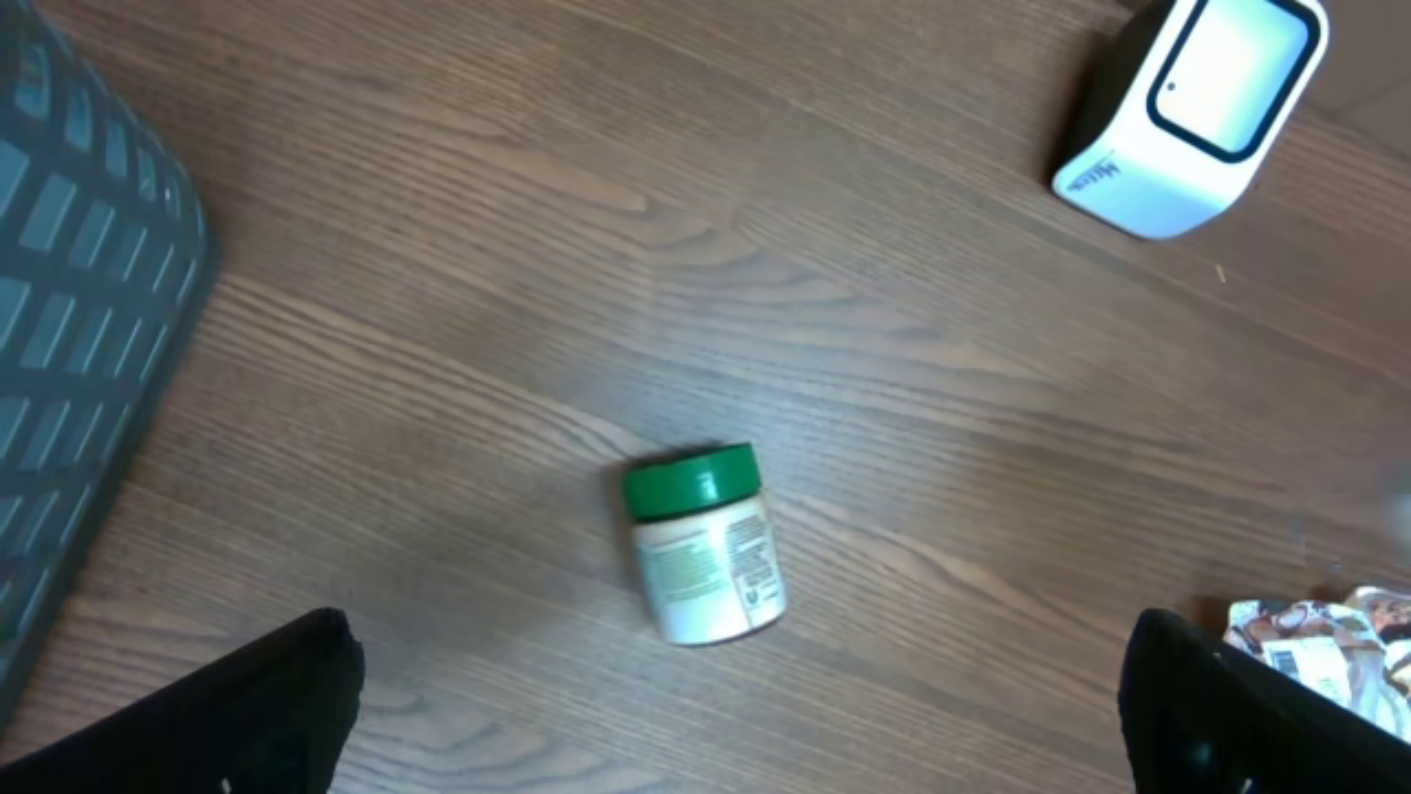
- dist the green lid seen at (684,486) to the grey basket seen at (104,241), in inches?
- Between the green lid seen at (684,486) and the grey basket seen at (104,241), the distance is 9 inches.
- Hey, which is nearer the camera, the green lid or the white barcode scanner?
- Depth-wise, of the green lid and the white barcode scanner, the nearer is the green lid.
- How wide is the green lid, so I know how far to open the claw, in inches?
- The real-world width of the green lid is close to 1 inch.
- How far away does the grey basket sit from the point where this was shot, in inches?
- The scene depth at the grey basket is 10 inches.
